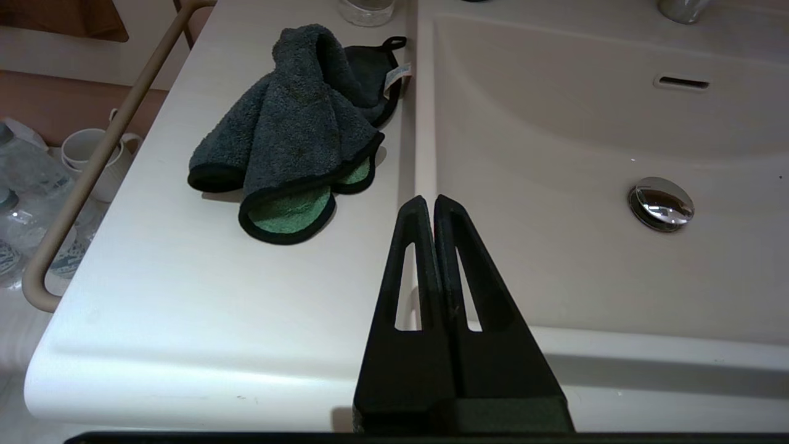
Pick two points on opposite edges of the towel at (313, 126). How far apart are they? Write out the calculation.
Physical size ≈ 11.9 cm
Endpoints: (255, 83), (375, 171)
Size in the image = √((375 − 255)² + (171 − 83)²) = 149 px
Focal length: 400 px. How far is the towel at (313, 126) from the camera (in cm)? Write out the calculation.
Distance from the camera = focal length × physical size / size in the image = 400 × 11.9 / 149 = 31.9 cm
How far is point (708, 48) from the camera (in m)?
0.436
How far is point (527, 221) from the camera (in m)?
0.398
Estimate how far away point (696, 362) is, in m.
0.227
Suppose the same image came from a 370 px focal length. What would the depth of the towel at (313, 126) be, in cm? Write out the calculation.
Distance from the camera = focal length × physical size / size in the image = 370 × 11.9 / 149 = 29.6 cm
